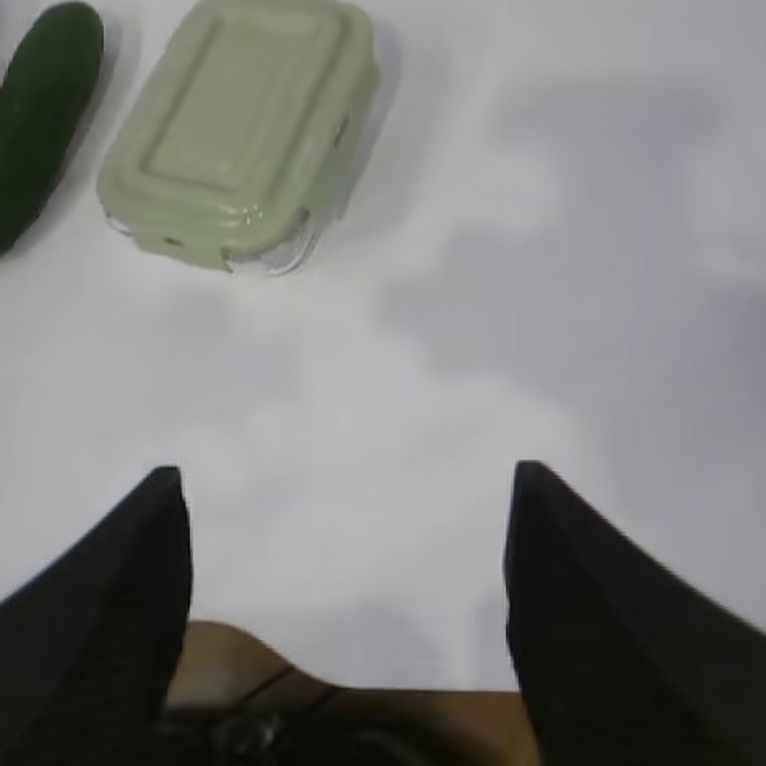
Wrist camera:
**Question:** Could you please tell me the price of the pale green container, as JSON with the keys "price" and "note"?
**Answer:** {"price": null, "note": "The price can't be told from the photo."}

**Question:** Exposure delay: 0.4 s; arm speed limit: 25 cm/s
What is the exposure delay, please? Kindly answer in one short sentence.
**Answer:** The exposure delay is 0.4 s.

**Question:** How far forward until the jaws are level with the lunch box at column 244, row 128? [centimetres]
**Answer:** 26.5 cm.

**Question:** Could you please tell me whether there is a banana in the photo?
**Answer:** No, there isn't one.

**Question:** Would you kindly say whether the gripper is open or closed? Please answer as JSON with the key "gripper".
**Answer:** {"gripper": "open"}

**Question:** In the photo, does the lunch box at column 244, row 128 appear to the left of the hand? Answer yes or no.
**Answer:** Yes.

